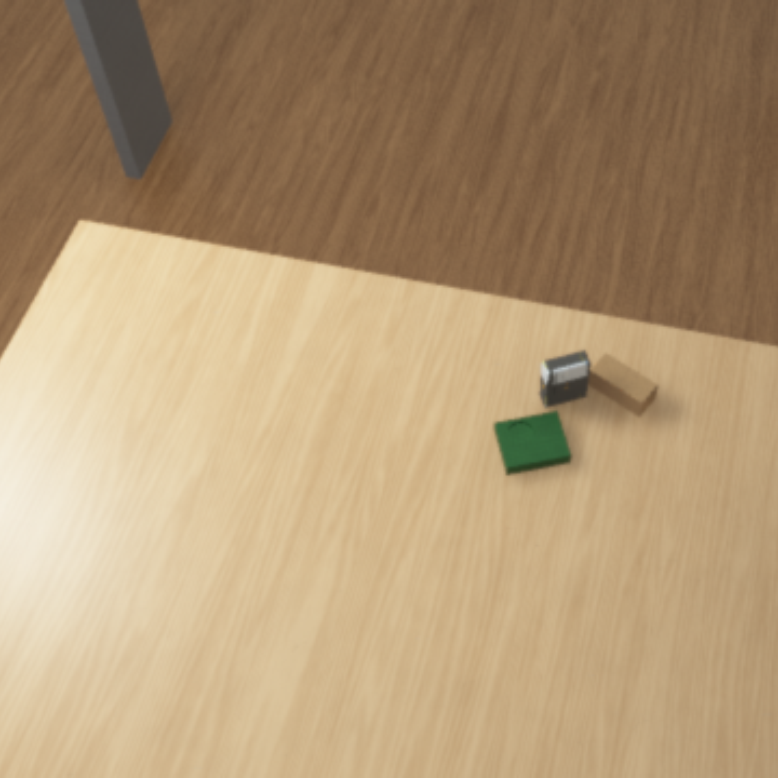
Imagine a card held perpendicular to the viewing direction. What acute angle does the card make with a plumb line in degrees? 56
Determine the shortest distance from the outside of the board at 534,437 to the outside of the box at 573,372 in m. 0.014
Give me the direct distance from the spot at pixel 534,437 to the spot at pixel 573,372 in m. 0.076
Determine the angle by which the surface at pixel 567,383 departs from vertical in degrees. 0
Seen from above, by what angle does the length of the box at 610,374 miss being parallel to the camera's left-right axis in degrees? 41
